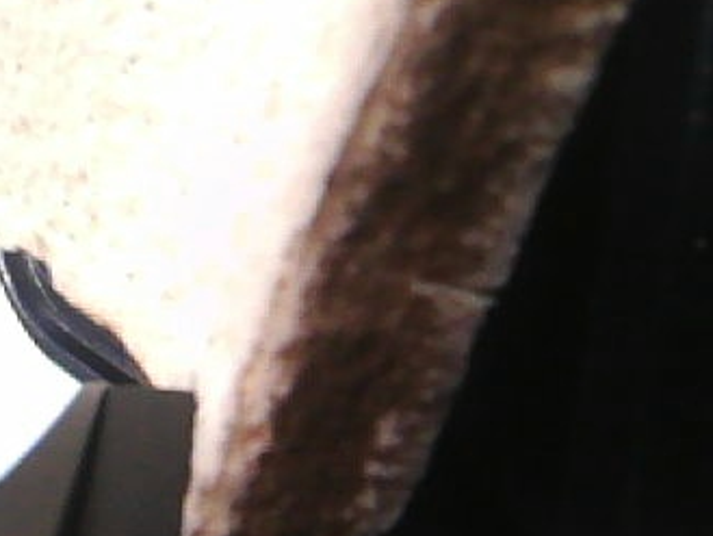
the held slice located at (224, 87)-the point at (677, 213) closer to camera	The point at (677, 213)
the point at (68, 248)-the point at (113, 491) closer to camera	The point at (113, 491)
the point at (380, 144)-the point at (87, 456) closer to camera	The point at (380, 144)
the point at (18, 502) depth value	8.7 centimetres
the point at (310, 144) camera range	8.9 centimetres
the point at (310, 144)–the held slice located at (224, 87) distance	3.8 centimetres
